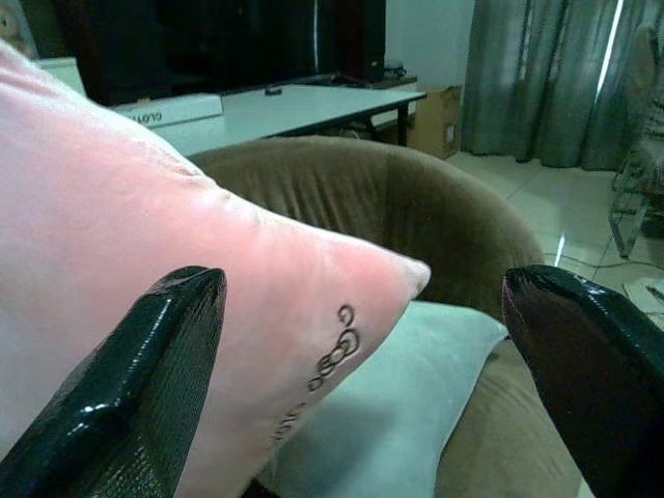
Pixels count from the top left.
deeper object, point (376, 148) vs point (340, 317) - Point (376, 148)
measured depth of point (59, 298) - 7 inches
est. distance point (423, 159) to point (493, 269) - 11 inches
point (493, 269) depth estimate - 30 inches
